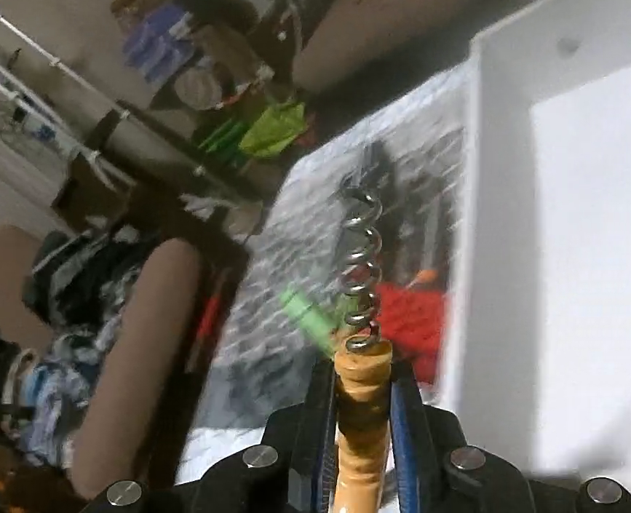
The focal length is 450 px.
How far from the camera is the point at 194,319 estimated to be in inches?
42.64

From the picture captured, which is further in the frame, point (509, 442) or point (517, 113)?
point (517, 113)

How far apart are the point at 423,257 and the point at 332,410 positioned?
0.325 metres

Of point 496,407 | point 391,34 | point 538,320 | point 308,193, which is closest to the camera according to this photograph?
point 496,407

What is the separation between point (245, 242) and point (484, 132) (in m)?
1.144

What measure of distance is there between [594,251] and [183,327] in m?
0.953

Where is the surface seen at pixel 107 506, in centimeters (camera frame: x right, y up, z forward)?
(-3.9, -4.5, 6.7)

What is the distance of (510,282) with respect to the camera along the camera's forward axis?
272mm

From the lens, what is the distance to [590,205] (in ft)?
0.992

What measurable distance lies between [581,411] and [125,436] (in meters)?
0.961

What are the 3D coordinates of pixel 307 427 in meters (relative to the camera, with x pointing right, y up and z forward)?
(-0.002, -0.037, 0.092)

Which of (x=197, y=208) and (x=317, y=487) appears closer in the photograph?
(x=317, y=487)

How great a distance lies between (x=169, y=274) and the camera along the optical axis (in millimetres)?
1101

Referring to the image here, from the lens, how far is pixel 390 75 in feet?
3.675

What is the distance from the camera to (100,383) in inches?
38.45

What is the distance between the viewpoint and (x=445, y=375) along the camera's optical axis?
0.214 m

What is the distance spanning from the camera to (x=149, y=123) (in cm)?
145.4
